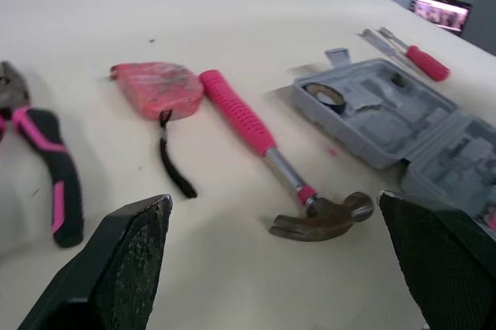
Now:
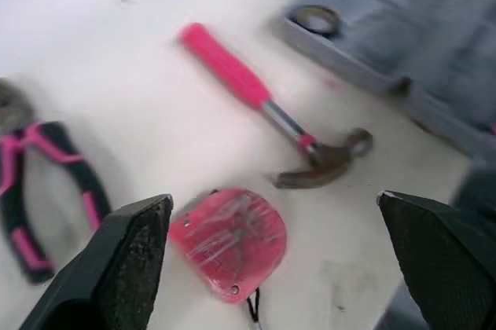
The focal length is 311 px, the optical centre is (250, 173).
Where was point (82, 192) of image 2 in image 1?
[53, 184]
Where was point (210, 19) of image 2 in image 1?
[227, 73]
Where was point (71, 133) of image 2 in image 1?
[61, 126]
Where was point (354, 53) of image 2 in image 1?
[359, 129]
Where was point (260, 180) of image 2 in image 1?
[255, 221]
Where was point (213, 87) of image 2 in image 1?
[220, 126]
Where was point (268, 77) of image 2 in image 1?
[274, 131]
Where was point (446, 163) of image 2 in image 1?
hidden
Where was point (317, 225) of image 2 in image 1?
[310, 283]
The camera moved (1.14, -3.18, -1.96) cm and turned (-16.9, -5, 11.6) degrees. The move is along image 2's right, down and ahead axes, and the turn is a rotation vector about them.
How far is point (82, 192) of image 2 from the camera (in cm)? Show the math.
In image 1: (53, 184)
Lens distortion: small
Without the rotation = (53, 184) rotated by (16.9, 5, -11.6) degrees = (83, 129)
Disparity in y = 129 - 192 = -63 px
Pixels from centre = 129 - 173 = -44 px
Depth = (focal length · move down - pixels from centre · move ahead) / disparity = (311 · (-3.18) - (-44) · (-1.96)) / (-63) = (-988.98 - 86.24) / (-63) = -1075.22 / (-63) = 17.1 cm
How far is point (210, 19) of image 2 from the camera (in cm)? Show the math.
In image 1: (227, 73)
Lens distortion: small
Without the rotation = (227, 73) rotated by (16.9, 5, -11.6) degrees = (220, -36)
Disparity in y = -36 - 19 = -55 px
Pixels from centre = -36 - 173 = -209 px
Depth = (focal length · move down - pixels from centre · move ahead) / disparity = (311 · (-3.18) - (-209) · (-1.96)) / (-55) = (-988.98 - 409.64) / (-55) = -1398.62 / (-55) = 25.4 cm
